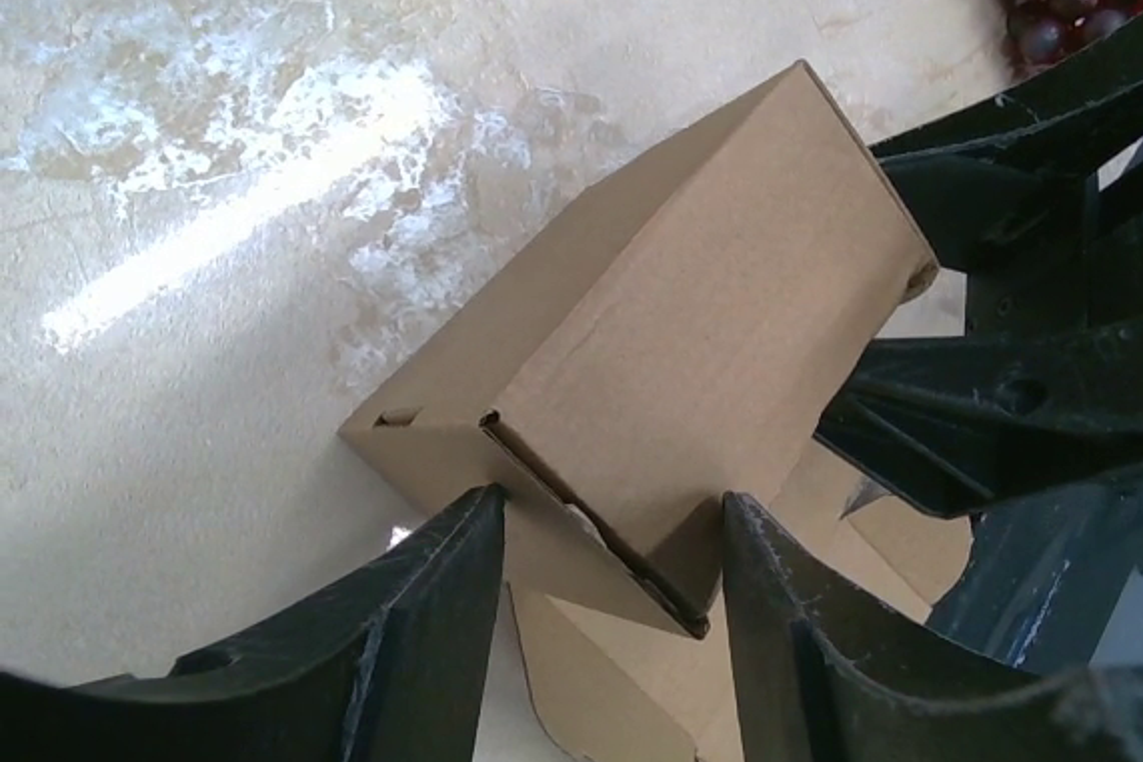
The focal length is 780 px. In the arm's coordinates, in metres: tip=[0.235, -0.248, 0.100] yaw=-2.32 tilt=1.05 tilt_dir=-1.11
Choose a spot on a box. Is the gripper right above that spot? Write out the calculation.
Box: at (651, 363)
Where the gripper would land: (610, 503)
Error right in the image ≈ 0.002 m
Error up in the image ≈ 0.026 m
Image right, in the arm's axes = (cos(yaw), sin(yaw)) = (cos(-2.32), sin(-2.32)) = (-0.681, -0.732)
Image up, in the arm's axes = (-sin(yaw), cos(yaw)) = (0.732, -0.681)
Move = error right × image right + error up × image up = 0.002 × (-0.681, -0.732) + 0.026 × (0.732, -0.681) = (0.018, -0.019) m
New position = tip + move = (0.235, -0.248) + (0.018, -0.019) = (0.253, -0.267) m
Length of the move = √(0.018² + (-0.019)²) = 0.026 m
Lined up (within 0.02 m)? 0.026 ≥ 0.02, so no
